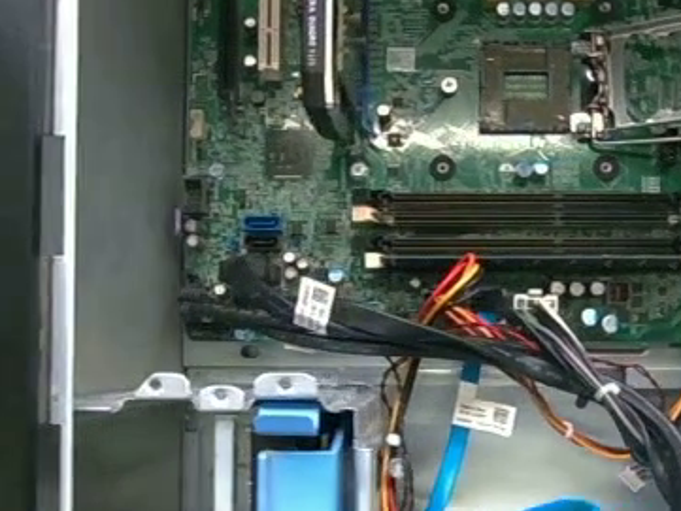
**In this picture, how far from the camera is pixel column 249, row 187? Answer in millimetres. Leave out the unit.**
359

**Camera distance of pixel column 385, row 164? Answer in millimetres. Leave out the unit.**
353

**With pixel column 370, row 419 as zero, what's the depth of pixel column 572, row 70? Answer in millimetres. Leave out the unit.**
116

**From this vantage point, how far off is pixel column 219, row 172? Answer in millimetres. Leave out the unit.**
361

